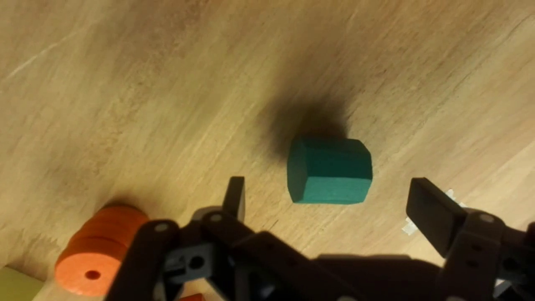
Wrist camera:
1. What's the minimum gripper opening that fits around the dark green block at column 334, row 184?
About 5.1cm.
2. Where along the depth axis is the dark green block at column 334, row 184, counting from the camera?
About 16.3cm.
